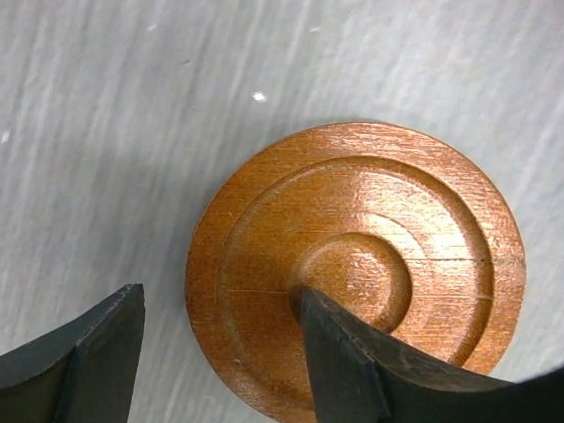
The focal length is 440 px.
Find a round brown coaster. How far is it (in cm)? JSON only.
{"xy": [361, 214], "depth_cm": 13.8}
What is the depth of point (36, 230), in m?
0.161
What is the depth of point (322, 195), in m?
0.138
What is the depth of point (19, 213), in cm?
16.0
